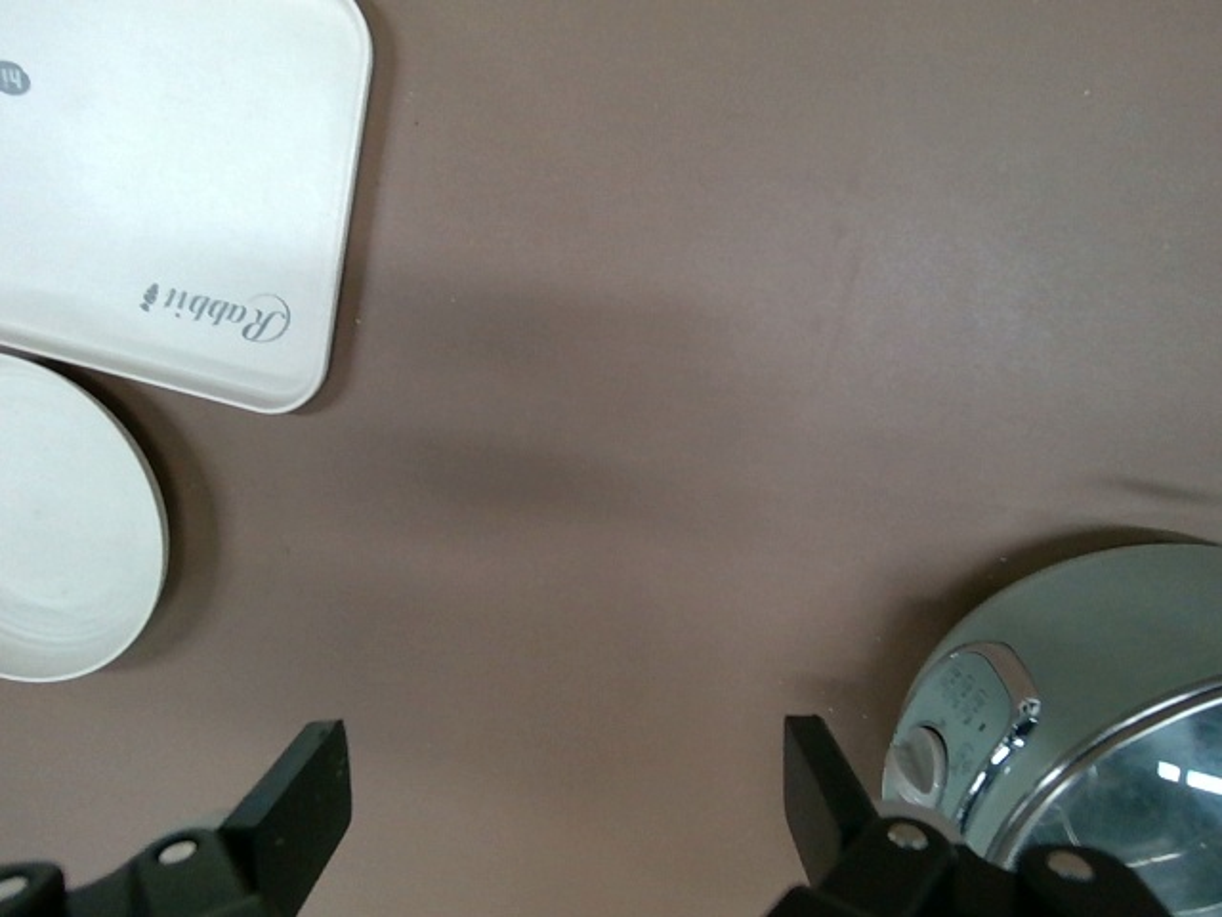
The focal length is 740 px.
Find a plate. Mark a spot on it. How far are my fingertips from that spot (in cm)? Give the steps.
Where the fingertips would meet: at (566, 730), depth ≈ 16.4 cm
Plate: at (67, 518), depth ≈ 43.9 cm
Ahead = object depth − fingertip depth = 43.9 − 16.4 = 27.5 cm
Right of the fingertips ≈ -31.8 cm
Down from the fingertips ≈ -2.5 cm
Distance = √(ahead² + right² + down²) = √(27.5² + (-31.8)² + (-2.5)²) = 42.1 cm
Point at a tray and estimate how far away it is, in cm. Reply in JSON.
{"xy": [155, 191], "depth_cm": 39.4}
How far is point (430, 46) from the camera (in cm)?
36.3
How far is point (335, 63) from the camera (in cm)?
36.8
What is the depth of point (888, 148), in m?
0.347
